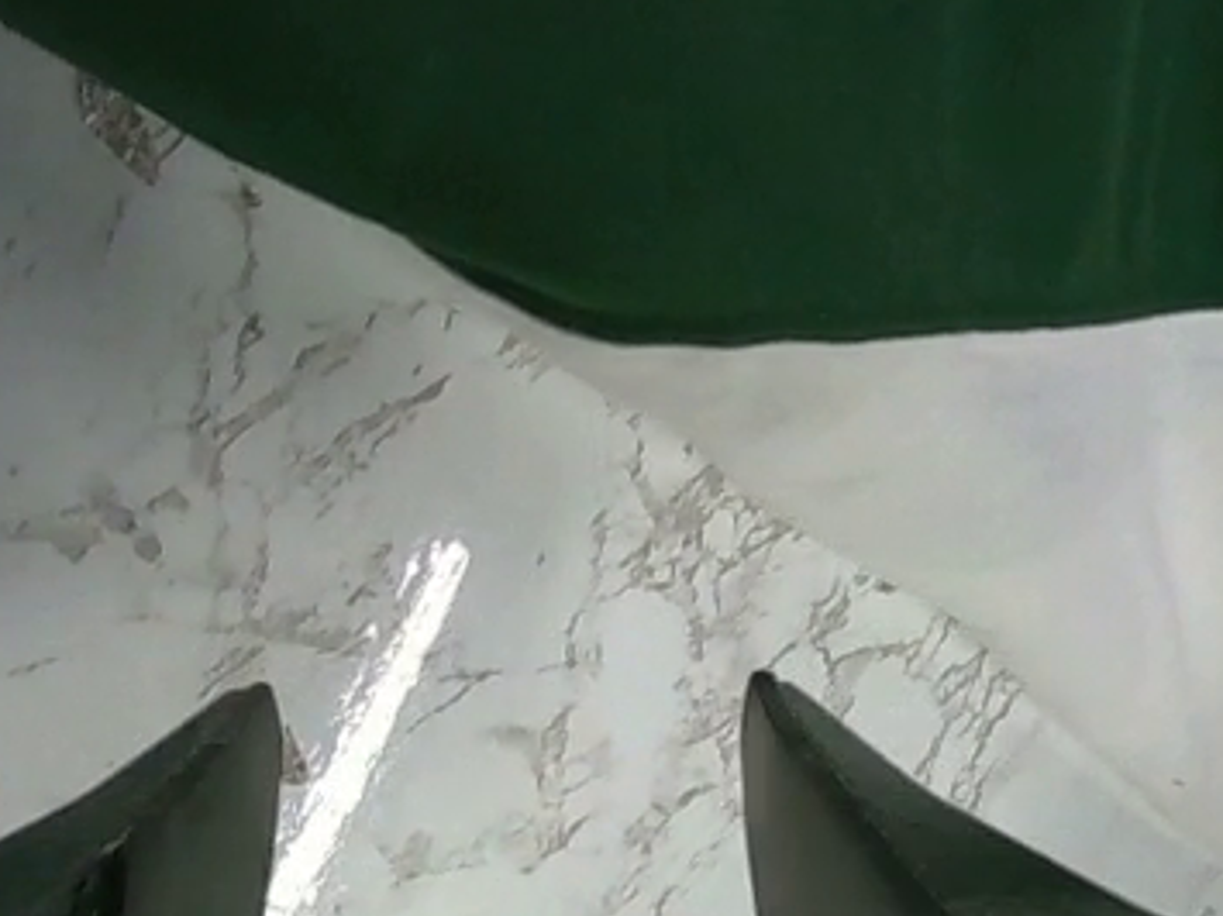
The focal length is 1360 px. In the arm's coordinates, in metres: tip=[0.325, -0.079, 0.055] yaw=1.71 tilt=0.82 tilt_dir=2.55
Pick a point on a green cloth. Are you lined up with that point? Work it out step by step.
Green cloth: at (701, 29)
Going straight down, the gripper lands at: (309, 608)
Offset right in the picture ≈ 0.060 m
Offset up in the picture ≈ 0.075 m
Picture right, in the arm's axes = (cos(yaw), sin(yaw)) = (cos(1.71), sin(1.71)) = (-0.139, 0.990)
Picture up, in the arm's axes = (-sin(yaw), cos(yaw)) = (-0.990, -0.139)
Move = offset right * picture right + offset up * picture up = 0.060 * (-0.139, 0.990) + 0.075 * (-0.990, -0.139) = (-0.083, 0.049) m
Goal = tip + move = (0.325, -0.079) + (-0.083, 0.049) = (0.242, -0.030) m
Distance to move = sqrt((-0.083)^2 + 0.049^2) = 0.096 m
Lined up (within 0.02 m)? 0.096 >= 0.02, so no
